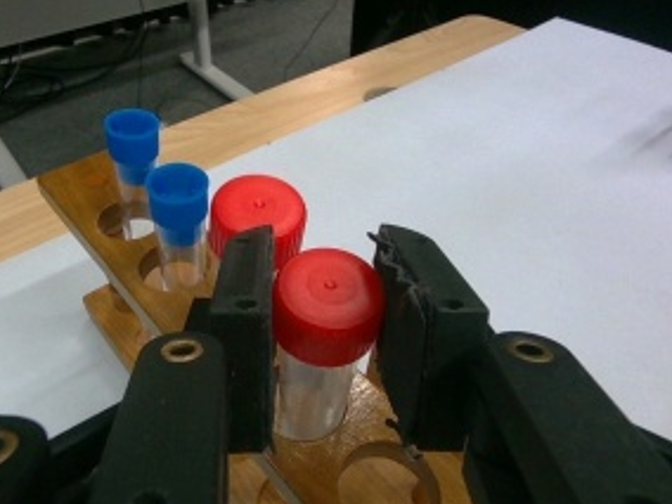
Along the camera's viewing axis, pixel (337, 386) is 0.092 m out.
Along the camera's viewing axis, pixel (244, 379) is 0.075 m out.
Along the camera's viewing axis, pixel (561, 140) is 0.398 m out.
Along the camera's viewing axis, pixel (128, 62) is 1.800 m out.
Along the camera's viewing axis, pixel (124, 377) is 0.220 m out.
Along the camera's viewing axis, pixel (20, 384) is 0.212 m out.
